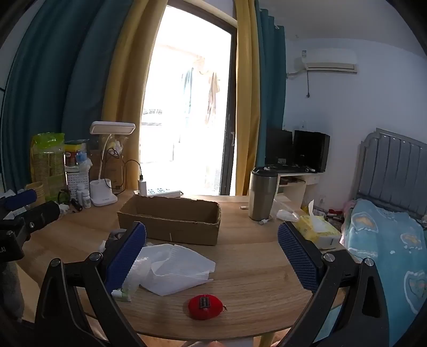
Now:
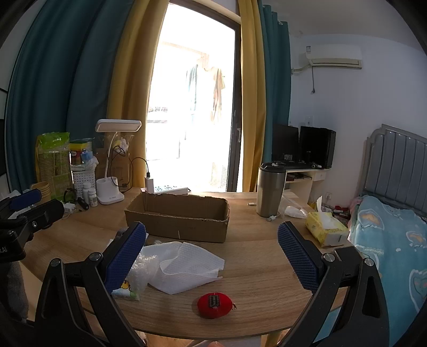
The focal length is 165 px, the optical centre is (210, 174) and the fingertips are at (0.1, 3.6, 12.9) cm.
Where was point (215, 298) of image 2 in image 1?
[205, 300]
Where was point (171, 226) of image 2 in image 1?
[163, 228]
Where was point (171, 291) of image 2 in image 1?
[161, 292]
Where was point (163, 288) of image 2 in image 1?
[154, 289]
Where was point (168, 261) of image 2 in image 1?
[159, 262]
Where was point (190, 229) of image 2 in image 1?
[181, 232]
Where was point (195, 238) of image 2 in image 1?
[186, 240]
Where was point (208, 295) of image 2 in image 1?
[198, 297]
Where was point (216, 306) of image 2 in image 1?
[206, 307]
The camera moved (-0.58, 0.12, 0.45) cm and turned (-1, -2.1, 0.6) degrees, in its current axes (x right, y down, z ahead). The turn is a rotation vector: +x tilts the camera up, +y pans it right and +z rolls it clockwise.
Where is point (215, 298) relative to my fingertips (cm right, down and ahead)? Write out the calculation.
Same point in image 1: (205, 300)
Lens distortion: too large to triangulate
Depth by eye ~ 19.2 cm
Right of the camera ~ 0.7 cm
Down from the camera ~ 18.2 cm
From the fingertips = (right, down, depth) - fingertips = (0.7, 18.2, 19.2) - (0.1, 3.6, 12.9) = (0.6, 14.6, 6.3) cm
If I closed now, would that point be between the fingertips? no
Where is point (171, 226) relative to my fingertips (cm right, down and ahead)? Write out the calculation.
Same point in image 1: (163, 228)
Lens distortion: small
Corrected for the turn = (163, 228) rotated by (1, 2.1, -0.6) degrees = (170, 225)
Disparity in x = 170 - 171 = -1 px, too small to triangulate
Depth by eye ~ 35.8 cm
Right of the camera ~ -8.9 cm
Down from the camera ~ 11.9 cm
From the fingertips = (right, down, depth) - fingertips = (-8.9, 11.9, 35.8) - (0.1, 3.6, 12.9) = (-9.0, 8.3, 22.9) cm
If I closed now, would that point be between the fingertips? no
